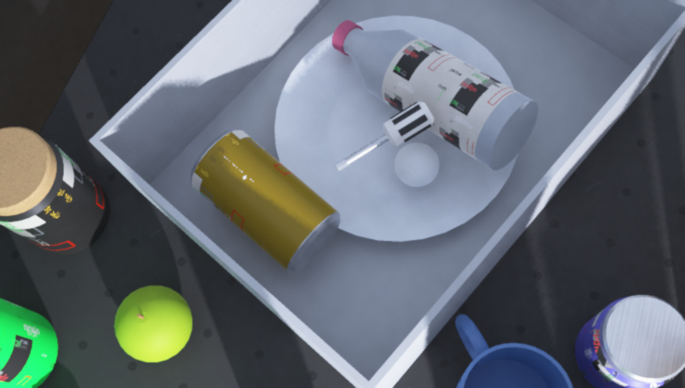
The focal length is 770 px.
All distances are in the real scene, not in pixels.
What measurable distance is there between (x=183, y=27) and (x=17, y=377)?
37.2 cm

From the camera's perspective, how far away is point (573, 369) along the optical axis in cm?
64.9

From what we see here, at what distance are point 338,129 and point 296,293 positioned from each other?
0.160 meters

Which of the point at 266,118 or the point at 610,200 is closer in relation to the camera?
the point at 610,200

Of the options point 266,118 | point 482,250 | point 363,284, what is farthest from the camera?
point 266,118

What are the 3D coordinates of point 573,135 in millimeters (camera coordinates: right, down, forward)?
(214, -54, 714)

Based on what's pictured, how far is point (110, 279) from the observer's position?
70.9cm

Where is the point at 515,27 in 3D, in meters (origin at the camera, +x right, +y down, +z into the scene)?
(0.169, -0.162, 0.756)

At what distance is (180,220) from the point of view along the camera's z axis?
1.947ft

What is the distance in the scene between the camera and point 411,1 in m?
0.775

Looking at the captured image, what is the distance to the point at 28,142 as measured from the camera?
617 millimetres

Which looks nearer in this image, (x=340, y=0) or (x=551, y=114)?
(x=551, y=114)

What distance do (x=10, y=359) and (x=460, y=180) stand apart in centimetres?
40.5

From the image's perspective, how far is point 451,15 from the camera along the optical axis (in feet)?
2.514

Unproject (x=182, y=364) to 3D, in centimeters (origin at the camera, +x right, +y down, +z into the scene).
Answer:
(-14.0, 15.0, 67.7)

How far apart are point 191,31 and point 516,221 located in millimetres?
400

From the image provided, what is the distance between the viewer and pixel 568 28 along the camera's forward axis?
0.751 meters

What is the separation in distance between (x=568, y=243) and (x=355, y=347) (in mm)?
209

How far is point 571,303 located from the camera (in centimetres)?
66.7

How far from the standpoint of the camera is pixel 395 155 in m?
0.718

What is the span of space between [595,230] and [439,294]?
15.1cm

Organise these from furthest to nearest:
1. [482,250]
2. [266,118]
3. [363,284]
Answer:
[266,118], [363,284], [482,250]
